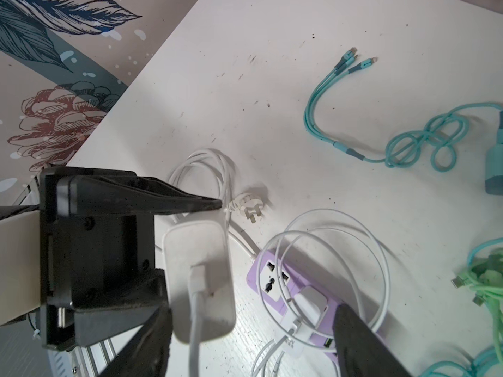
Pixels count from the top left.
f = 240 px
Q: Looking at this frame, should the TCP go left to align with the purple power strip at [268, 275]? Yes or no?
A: No
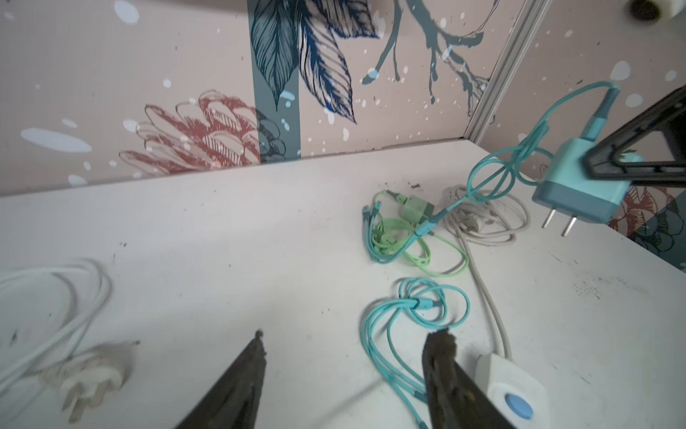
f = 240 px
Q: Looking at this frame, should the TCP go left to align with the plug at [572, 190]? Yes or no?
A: No
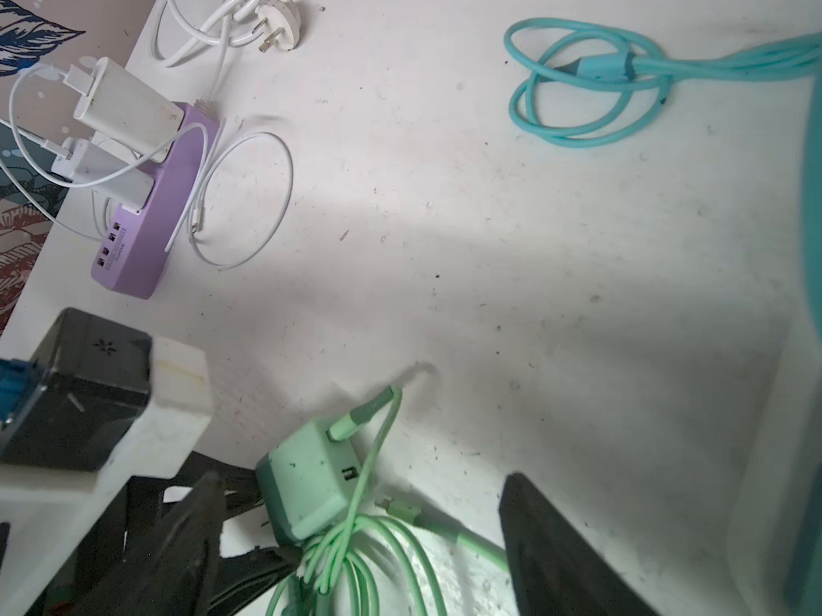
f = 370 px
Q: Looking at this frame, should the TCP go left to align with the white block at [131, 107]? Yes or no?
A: Yes
